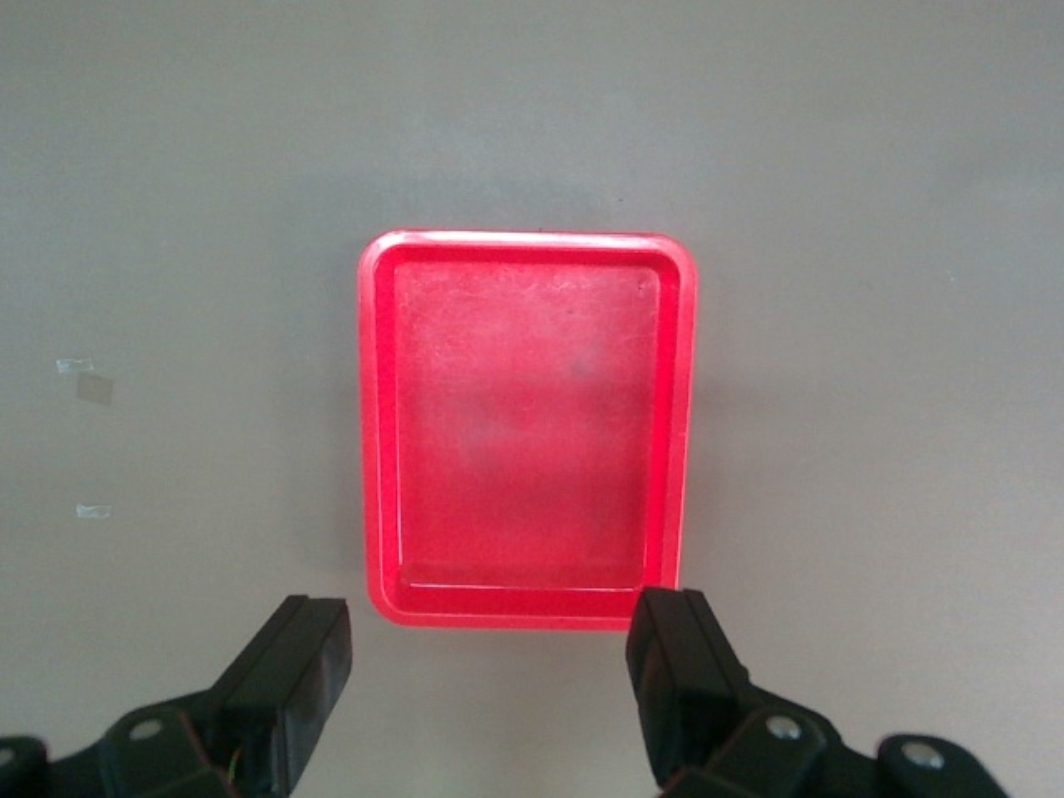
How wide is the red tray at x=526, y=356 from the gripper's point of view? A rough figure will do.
0.26 meters
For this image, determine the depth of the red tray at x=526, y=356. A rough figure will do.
0.54 meters
